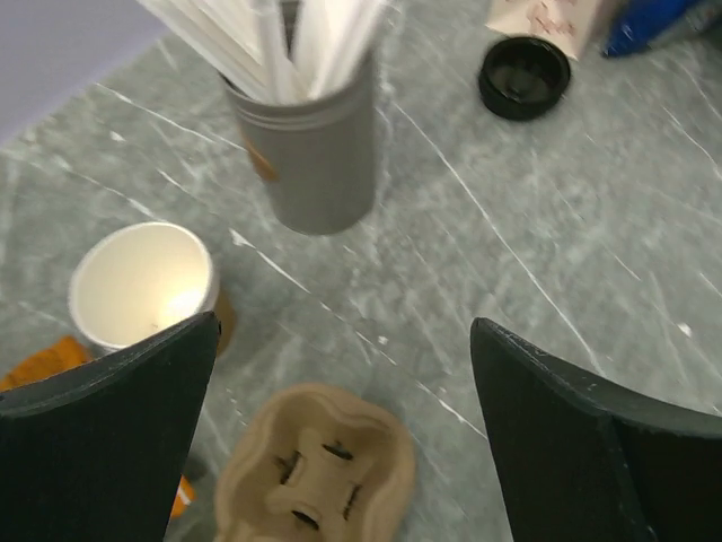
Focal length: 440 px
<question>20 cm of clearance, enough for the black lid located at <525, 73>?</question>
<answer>yes</answer>
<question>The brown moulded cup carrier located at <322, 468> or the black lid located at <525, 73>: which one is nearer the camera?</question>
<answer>the brown moulded cup carrier</answer>
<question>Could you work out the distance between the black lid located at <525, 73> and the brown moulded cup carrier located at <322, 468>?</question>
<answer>42.2 cm</answer>
